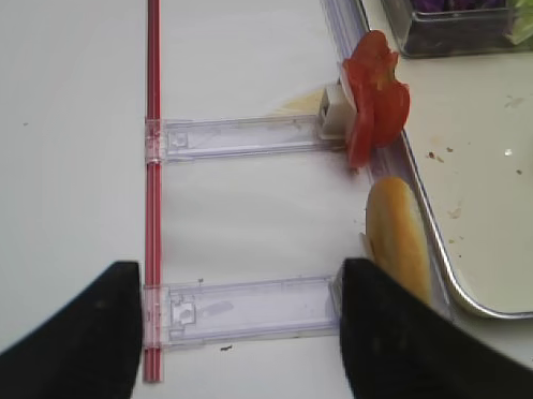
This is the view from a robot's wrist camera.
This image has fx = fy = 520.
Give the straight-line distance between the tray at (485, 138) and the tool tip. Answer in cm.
34.4 cm
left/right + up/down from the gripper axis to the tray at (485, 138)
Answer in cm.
right by 19.0 cm, down by 5.1 cm
